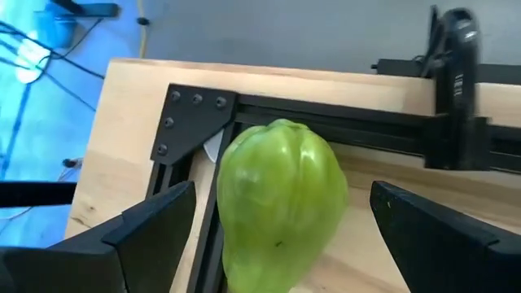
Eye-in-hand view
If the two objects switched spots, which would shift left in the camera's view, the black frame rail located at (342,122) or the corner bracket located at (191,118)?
the black frame rail
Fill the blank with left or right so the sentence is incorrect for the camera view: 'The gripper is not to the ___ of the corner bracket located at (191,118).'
right
